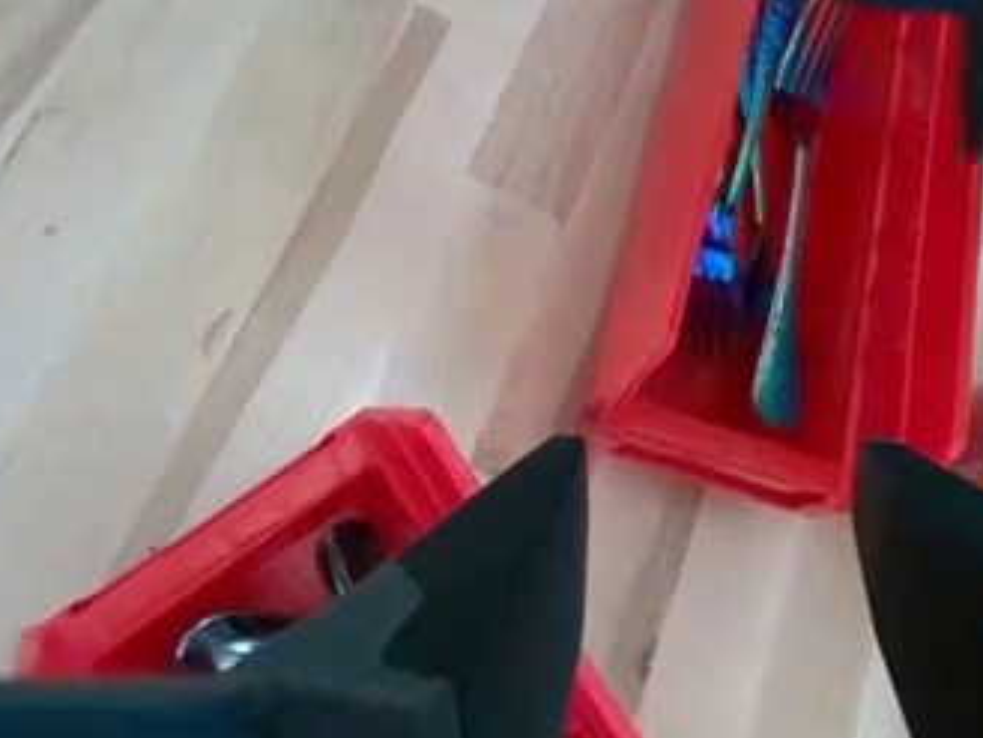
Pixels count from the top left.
1. Would you disagree or agree that, from the camera's view, the blue fork at pixel (805, 70) is not on the gripper's left?
Agree.
2. If the robot turned its wrist camera as little as possible so that the blue fork at pixel (805, 70) just slipped out of view, would it turn right or left?
Left.
